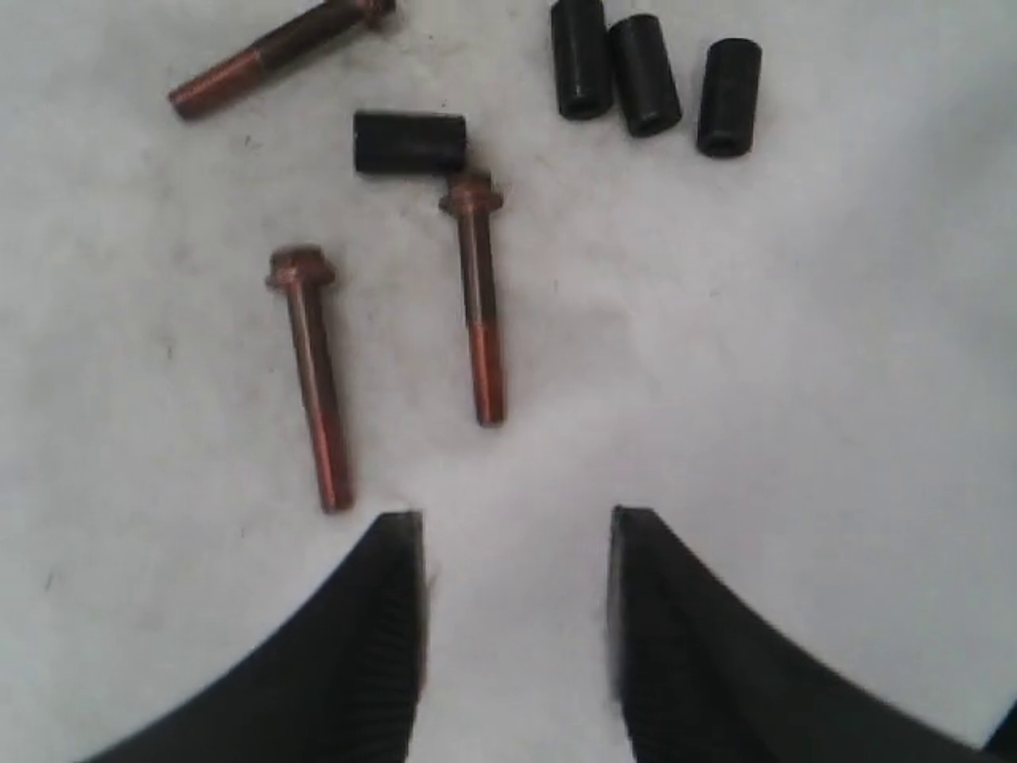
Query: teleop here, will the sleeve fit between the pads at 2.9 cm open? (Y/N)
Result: Y
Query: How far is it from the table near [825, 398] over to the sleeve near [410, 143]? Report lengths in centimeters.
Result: About 15.4 cm
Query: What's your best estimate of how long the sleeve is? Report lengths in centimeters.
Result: About 3.3 cm
